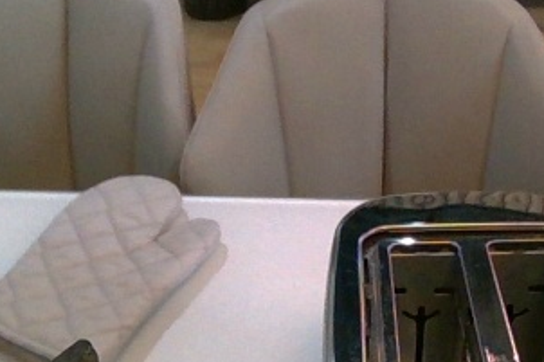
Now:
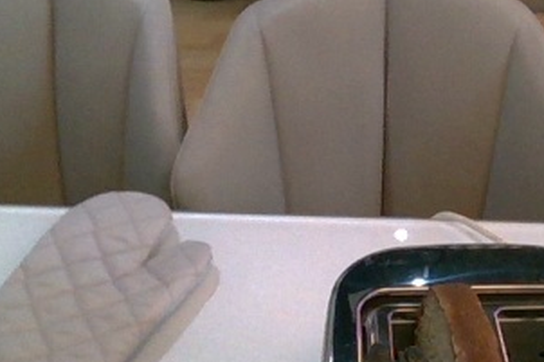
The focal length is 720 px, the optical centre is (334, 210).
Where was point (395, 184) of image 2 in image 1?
[395, 173]
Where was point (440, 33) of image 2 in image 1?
[437, 29]
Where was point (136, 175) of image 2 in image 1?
[145, 166]
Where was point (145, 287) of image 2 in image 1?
[157, 258]
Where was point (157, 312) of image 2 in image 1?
[169, 280]
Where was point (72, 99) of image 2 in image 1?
[85, 96]
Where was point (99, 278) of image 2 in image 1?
[113, 250]
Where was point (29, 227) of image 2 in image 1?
[45, 208]
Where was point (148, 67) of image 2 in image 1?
[158, 62]
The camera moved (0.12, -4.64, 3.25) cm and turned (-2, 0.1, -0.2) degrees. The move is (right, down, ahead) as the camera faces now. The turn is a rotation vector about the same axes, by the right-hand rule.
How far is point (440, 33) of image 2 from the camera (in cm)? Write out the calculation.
Match in image 1: (437, 29)
Lens distortion: small
Corrected for the turn = (437, 29) rotated by (2, -0.1, 0.2) degrees = (437, 2)
Shift in y = 2 - 33 = -31 px
Pixels from centre = 2 - 210 = -208 px
Depth = (focal length * move down - pixels from centre * move ahead) / shift = (720 * (-4.64) - (-208) * 3.25) / (-31) = (-3340.8 - (-676)) / (-31) = -2664.8 / (-31) = 86.0 cm
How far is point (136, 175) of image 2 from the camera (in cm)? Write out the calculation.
Match in image 1: (145, 166)
Lens distortion: small
Corrected for the turn = (145, 166) rotated by (2, -0.1, 0.2) degrees = (143, 140)
Shift in y = 140 - 175 = -35 px
Pixels from centre = 140 - 210 = -70 px
Depth = (focal length * move down - pixels from centre * move ahead) / shift = (720 * (-4.64) - (-70) * 3.25) / (-35) = (-3340.8 - (-227.5)) / (-35) = -3113.3 / (-35) = 89.0 cm
